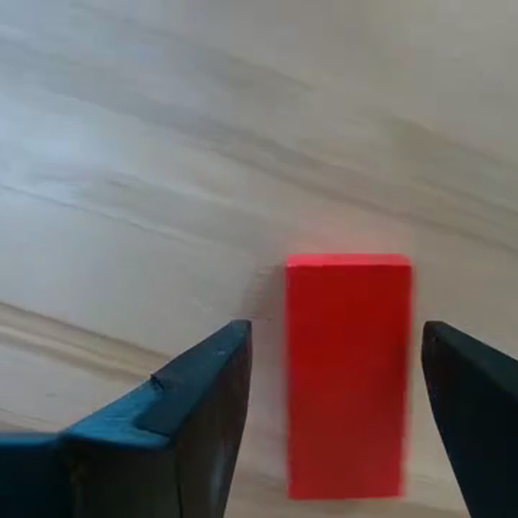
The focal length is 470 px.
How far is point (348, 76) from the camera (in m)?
0.12
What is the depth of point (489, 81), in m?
0.12
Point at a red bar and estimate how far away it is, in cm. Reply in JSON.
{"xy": [344, 370], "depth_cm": 11.6}
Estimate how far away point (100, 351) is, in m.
0.13
